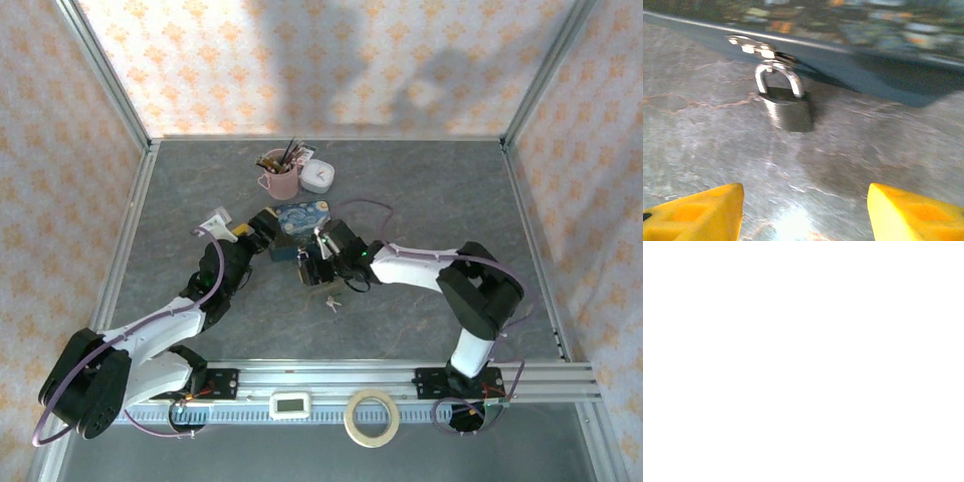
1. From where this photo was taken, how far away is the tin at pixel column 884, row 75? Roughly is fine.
7cm.
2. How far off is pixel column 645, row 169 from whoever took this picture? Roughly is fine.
19cm.
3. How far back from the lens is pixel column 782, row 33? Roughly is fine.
6cm.
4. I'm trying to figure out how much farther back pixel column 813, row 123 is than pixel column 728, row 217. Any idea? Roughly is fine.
6cm.
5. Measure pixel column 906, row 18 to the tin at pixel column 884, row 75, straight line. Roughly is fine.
2cm.
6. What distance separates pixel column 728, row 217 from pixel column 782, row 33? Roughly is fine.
7cm.
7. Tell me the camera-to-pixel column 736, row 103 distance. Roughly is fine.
16cm.
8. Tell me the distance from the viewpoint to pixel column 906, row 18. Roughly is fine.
5cm.
